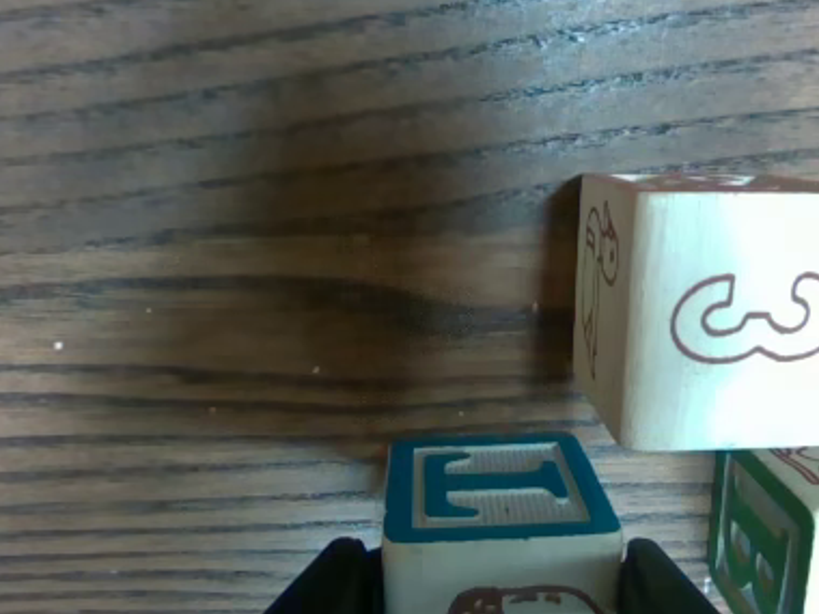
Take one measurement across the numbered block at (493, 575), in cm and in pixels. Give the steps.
Actual size ≈ 2.8 cm
Endpoints: (385, 578), (617, 573)
Size in pixels = √((617 - 385)² + (578 - 573)²) = 232 px
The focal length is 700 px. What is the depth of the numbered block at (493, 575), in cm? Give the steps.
Distance = focal length × actual size / size in pixels = 700 × 2.8 / 232 = 8.4 cm
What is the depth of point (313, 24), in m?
0.095
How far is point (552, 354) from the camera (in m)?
0.111
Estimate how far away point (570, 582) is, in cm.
8.6
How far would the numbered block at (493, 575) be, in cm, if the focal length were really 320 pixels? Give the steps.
Distance = focal length × actual size / size in pixels = 320 × 2.8 / 232 = 3.9 cm
